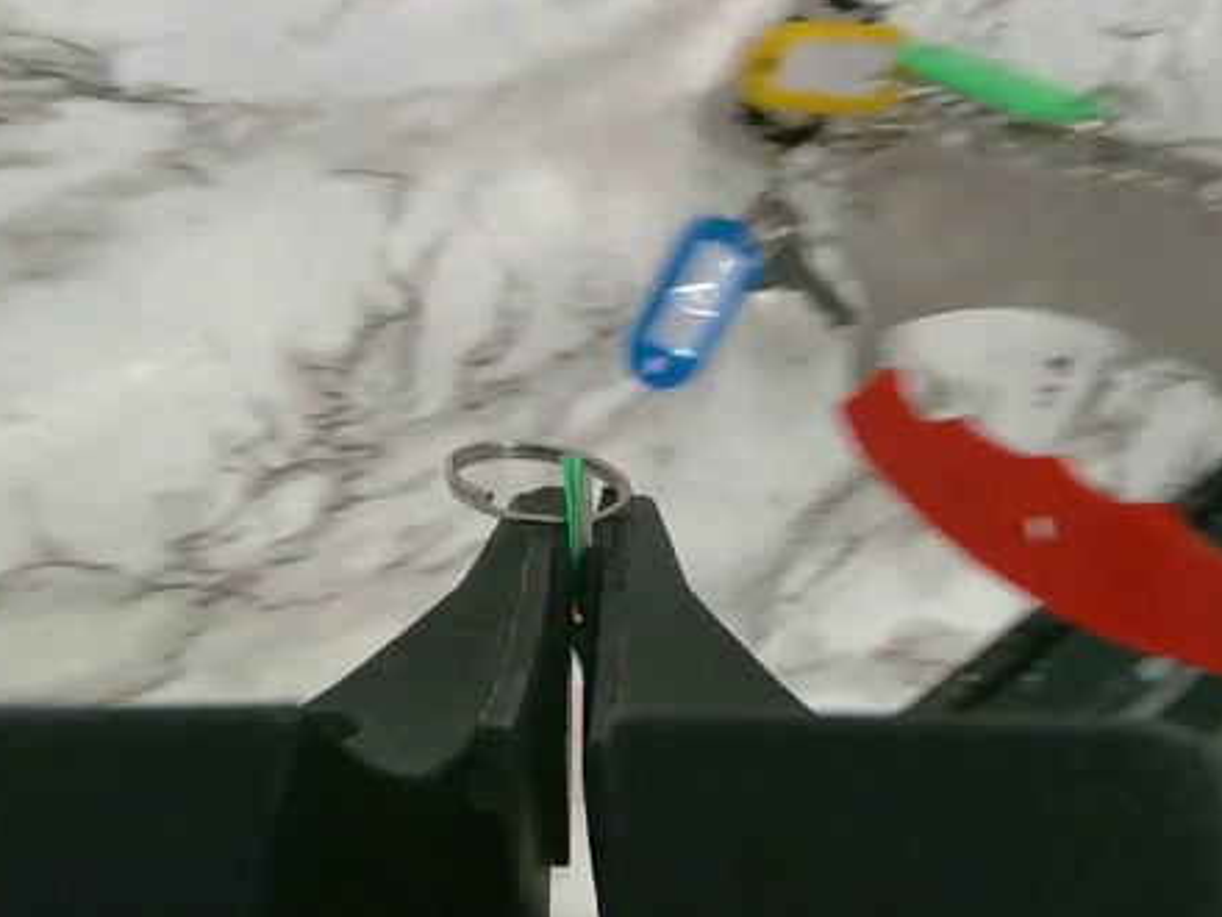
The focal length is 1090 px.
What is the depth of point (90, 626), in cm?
24.1
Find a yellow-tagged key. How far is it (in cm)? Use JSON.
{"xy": [820, 65], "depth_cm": 27.2}
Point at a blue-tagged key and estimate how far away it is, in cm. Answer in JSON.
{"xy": [695, 298], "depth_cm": 28.4}
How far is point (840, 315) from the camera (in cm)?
31.9
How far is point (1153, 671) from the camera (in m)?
0.470
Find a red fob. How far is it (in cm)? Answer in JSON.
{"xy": [1098, 568], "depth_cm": 20.3}
